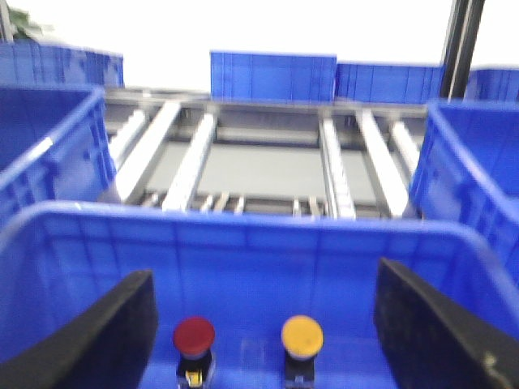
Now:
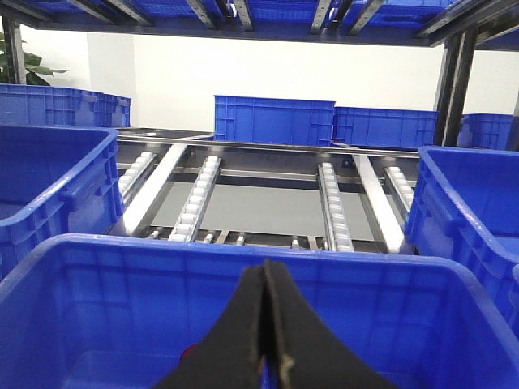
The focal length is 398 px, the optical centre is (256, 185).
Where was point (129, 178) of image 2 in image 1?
[120, 141]
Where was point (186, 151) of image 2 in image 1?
[181, 110]
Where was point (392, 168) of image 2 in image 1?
[397, 125]
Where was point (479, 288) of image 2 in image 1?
[490, 257]
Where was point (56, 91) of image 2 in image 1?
[43, 50]
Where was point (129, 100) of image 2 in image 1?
[121, 58]
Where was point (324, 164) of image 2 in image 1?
[326, 123]
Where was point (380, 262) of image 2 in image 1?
[386, 231]
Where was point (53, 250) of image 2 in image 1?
[34, 220]
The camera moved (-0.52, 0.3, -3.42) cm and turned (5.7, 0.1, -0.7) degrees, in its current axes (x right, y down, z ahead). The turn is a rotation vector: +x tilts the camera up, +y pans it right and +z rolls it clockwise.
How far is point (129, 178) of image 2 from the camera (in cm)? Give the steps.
In image 1: (120, 141)
Lens distortion: small
Without the rotation = (120, 141) rotated by (-5.7, -0.1, 0.7) degrees = (120, 179)
Shift in x = 120 - 129 = -9 px, too small to triangulate
Depth ≈ 93.6 cm
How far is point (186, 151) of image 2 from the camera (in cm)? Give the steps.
In image 1: (181, 110)
Lens distortion: small
Without the rotation = (181, 110) rotated by (-5.7, -0.1, 0.7) degrees = (182, 149)
Shift in x = 182 - 186 = -4 px, too small to triangulate
Depth ≈ 109.1 cm
